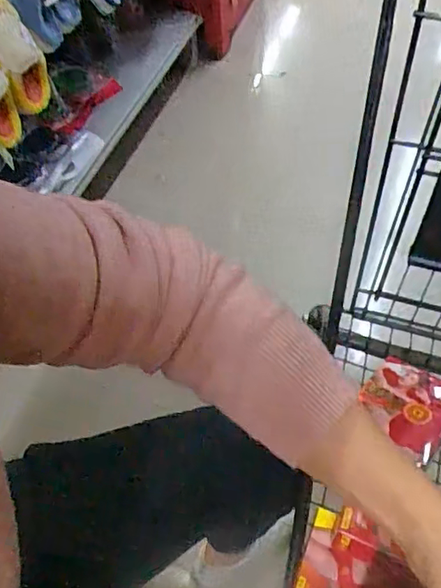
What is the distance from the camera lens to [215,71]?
83.15 inches

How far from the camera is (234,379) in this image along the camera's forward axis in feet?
1.132

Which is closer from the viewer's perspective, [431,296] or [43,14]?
[431,296]

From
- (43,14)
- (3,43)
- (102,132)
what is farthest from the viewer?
(102,132)

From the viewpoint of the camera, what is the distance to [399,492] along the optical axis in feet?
0.975

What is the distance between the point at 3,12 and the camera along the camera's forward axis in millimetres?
942

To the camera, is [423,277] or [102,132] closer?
[423,277]

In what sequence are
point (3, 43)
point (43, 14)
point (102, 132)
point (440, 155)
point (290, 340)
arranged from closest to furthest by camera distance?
point (290, 340)
point (440, 155)
point (3, 43)
point (43, 14)
point (102, 132)

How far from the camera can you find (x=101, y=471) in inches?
23.87

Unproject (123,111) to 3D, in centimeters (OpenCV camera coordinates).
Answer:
(-27.3, -51.1, 152.7)

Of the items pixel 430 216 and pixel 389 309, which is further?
pixel 389 309

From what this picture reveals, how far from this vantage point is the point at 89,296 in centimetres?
28.1

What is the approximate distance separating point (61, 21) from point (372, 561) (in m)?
1.163

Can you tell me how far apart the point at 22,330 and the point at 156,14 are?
159.8cm

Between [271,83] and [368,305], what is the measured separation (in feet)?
5.583

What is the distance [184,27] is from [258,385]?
5.166ft

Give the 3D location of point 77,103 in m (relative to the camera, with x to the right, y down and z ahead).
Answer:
(-0.391, -0.520, 1.490)

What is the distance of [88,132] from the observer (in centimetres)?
147.0

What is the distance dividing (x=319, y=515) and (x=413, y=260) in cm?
33.1

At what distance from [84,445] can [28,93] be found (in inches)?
27.05

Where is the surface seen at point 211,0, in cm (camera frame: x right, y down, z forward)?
(-2.5, -82.2, 154.4)

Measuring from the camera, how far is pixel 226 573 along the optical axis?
3.154ft

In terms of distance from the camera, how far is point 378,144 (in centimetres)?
78.0
